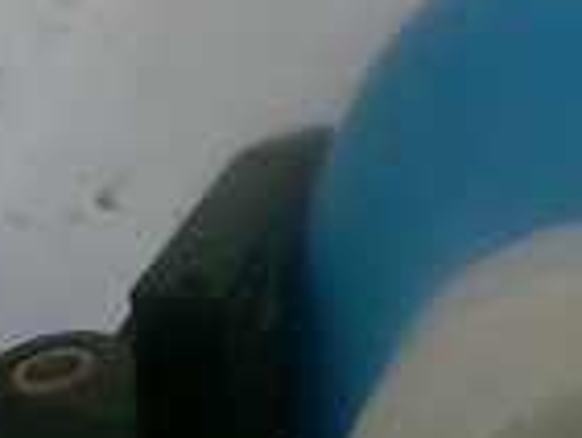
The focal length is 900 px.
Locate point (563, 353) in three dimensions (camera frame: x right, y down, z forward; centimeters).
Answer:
(1.8, 0.9, 5.9)

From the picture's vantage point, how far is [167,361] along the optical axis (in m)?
0.081

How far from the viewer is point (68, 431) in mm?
71

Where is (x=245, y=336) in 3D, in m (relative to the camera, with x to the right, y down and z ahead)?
(-0.003, 0.010, 0.082)

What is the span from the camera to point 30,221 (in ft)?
1.055

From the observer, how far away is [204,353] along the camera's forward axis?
0.080 m

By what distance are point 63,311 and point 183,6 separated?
0.110 meters

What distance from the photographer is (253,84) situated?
29.0 centimetres

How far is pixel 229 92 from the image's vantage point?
11.55 inches

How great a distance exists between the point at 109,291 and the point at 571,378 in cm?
27.2

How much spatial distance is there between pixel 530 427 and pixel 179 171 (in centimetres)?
25.1

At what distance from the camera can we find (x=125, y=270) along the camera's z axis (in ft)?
1.037

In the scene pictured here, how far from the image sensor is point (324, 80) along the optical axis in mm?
284

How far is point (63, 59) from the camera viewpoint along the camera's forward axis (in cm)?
30.6

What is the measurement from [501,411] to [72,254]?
0.273 meters

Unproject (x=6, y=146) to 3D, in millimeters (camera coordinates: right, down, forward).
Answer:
(-90, -25, 318)

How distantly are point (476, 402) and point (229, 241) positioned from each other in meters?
0.034
